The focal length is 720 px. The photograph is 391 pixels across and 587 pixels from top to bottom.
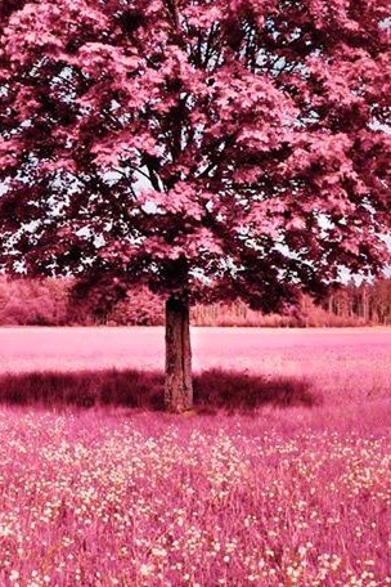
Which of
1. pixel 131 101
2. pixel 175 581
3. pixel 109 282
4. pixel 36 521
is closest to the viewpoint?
pixel 175 581

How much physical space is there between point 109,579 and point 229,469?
4768 mm

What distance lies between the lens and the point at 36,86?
1543 centimetres

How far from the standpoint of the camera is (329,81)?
15228mm

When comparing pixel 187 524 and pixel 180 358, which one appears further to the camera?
pixel 180 358

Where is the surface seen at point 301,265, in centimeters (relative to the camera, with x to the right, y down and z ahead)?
(251, -71, 1744)

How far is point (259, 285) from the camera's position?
17.6m

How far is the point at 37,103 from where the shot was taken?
596 inches

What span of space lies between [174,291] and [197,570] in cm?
1019

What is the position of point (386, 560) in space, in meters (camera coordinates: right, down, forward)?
(1.77, 2.47, 7.26)

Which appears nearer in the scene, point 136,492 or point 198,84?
point 136,492

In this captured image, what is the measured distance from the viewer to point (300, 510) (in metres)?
9.02

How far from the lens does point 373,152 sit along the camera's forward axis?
16695mm

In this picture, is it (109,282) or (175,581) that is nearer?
(175,581)

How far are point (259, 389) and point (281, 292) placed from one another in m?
6.08

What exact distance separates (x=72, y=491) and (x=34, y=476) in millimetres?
1269

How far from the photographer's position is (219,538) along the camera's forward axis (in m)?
7.93

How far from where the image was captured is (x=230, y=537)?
8025mm

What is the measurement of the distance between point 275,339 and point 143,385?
142 feet

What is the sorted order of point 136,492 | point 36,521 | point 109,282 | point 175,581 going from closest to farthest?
point 175,581 → point 36,521 → point 136,492 → point 109,282

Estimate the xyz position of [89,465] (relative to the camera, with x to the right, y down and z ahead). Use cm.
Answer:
(-168, 265, 1150)

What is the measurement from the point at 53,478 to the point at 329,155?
837cm

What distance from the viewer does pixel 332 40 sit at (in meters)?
16.0
